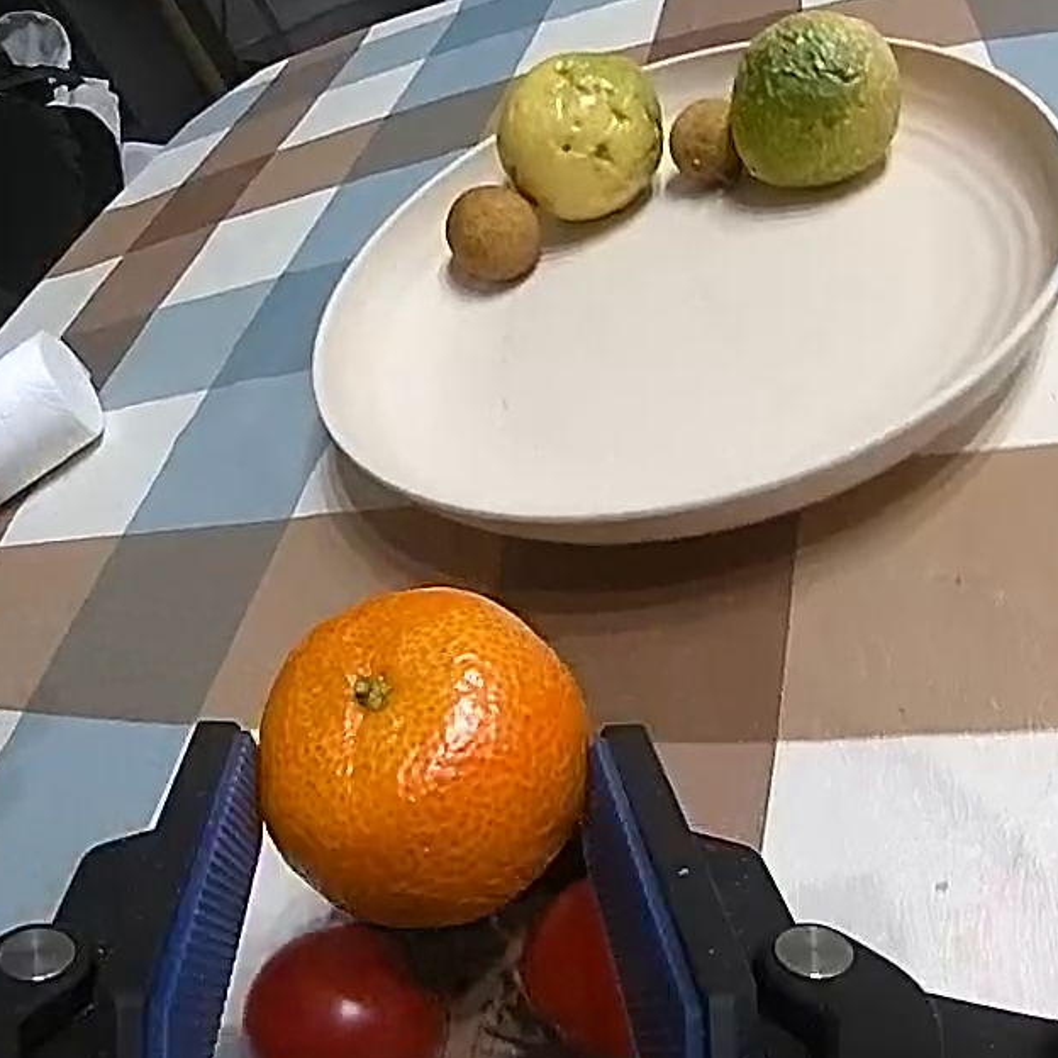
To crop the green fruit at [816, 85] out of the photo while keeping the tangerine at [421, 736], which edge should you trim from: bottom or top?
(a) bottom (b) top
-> (b) top
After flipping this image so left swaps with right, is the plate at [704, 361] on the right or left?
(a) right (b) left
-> (b) left
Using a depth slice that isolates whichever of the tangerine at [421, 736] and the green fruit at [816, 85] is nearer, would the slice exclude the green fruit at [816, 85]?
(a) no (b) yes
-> (b) yes
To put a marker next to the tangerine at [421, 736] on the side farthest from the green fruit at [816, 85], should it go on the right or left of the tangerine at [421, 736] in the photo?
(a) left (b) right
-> (a) left
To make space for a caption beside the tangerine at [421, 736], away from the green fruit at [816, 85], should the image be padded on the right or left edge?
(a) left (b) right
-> (a) left
